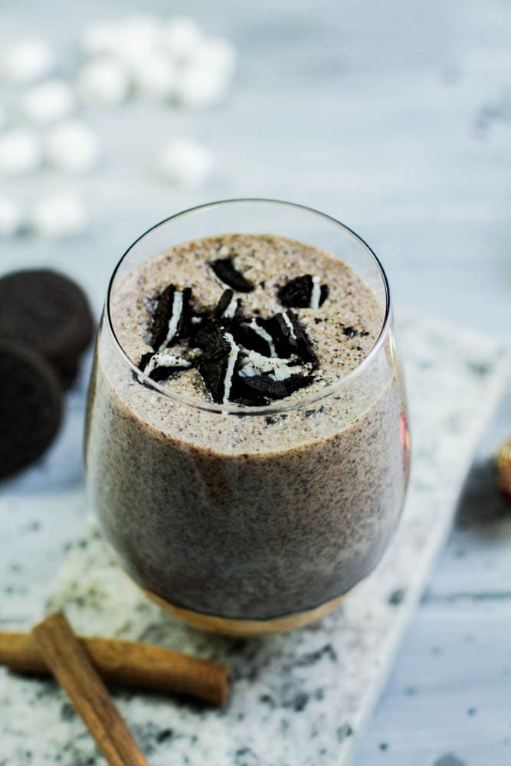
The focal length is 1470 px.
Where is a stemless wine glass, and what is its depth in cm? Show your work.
Location: (248, 466)
Edges: (239, 634), (260, 199)
Size in the image = √((260 − 239)² + (634 − 199)²) = 436 px
True size ≈ 11.4 cm
Distance from the camera = focal length × true size ÷ size in the image = 1470 × 11.4 ÷ 436 = 38.4 cm
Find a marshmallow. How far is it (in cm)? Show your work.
Location: (59, 216)
Edges: (31, 222), (86, 211)
Size in the image = √((86 − 31)² + (222 − 211)²) = 56 px
True size ≈ 2.5 cm
Distance from the camera = focal length × true size ÷ size in the image = 1470 × 2.5 ÷ 56 = 65.6 cm
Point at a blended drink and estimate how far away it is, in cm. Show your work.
Location: (246, 430)
Edges: (237, 237), (255, 620)
Size in the image = √((255 − 237)² + (620 − 237)²) = 383 px
True size ≈ 10.0 cm
Distance from the camera = focal length × true size ÷ size in the image = 1470 × 10.0 ÷ 383 = 38.4 cm
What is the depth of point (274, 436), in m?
0.361
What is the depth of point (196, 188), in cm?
67.5
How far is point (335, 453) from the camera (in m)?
0.369
